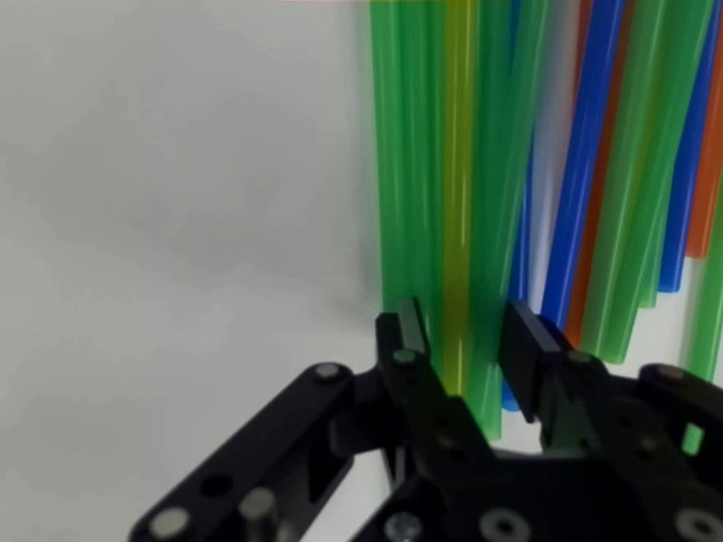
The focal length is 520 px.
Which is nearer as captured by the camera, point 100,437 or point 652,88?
point 652,88

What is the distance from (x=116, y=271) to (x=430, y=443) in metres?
0.115

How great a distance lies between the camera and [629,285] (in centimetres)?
17.1

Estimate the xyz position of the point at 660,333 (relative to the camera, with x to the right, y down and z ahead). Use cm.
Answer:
(10.8, 2.2, 18.7)

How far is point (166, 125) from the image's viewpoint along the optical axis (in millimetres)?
146

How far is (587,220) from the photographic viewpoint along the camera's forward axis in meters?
0.168

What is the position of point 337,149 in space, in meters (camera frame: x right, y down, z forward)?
(-0.007, -0.036, 0.153)

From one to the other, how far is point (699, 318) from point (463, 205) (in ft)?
0.331

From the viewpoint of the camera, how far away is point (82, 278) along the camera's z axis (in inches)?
6.21

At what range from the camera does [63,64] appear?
0.453ft

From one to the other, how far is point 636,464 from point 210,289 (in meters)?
0.125

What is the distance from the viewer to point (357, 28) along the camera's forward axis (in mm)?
143

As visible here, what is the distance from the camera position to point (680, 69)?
0.151m

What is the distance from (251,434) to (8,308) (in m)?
0.108

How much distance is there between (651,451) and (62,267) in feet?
0.521

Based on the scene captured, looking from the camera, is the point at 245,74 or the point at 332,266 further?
the point at 332,266

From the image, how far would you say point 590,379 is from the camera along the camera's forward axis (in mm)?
117

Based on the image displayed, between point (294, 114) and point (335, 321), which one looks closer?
point (294, 114)

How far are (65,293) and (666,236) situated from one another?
19.4 centimetres

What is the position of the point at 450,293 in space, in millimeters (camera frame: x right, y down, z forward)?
(29, 7, 167)

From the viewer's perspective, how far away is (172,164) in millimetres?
150
